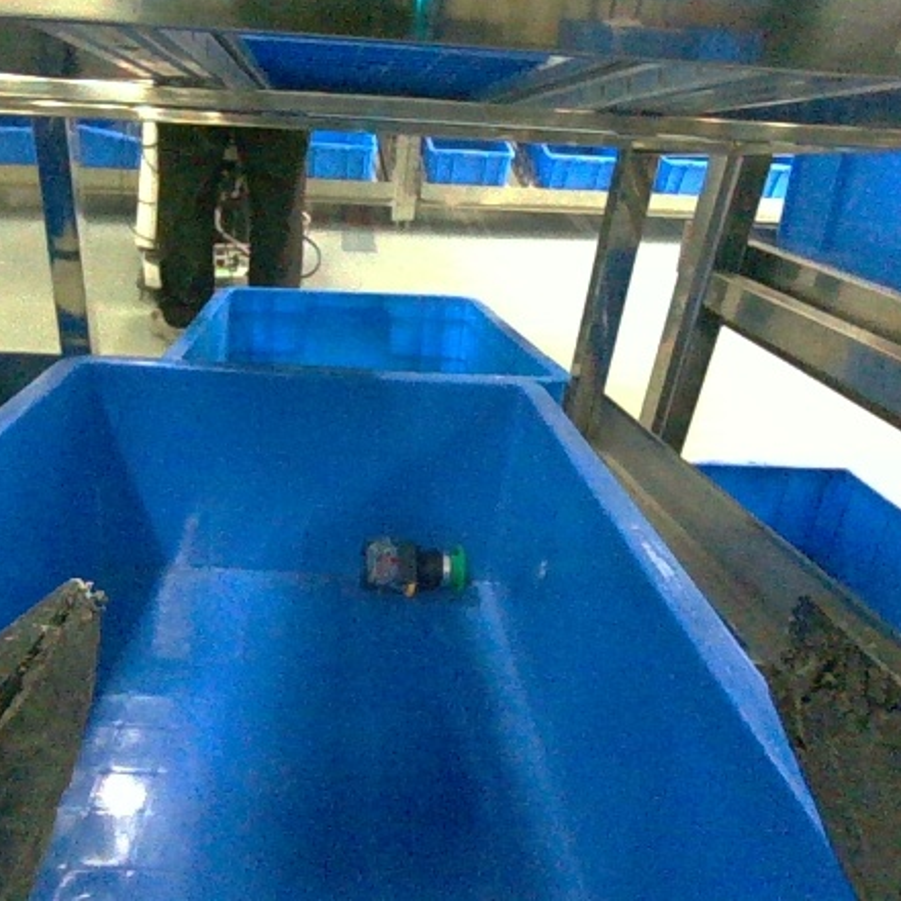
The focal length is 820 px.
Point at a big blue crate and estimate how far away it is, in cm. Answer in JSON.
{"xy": [250, 327], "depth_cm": 101.2}
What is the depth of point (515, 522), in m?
0.583
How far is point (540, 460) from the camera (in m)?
0.535
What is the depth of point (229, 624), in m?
0.583
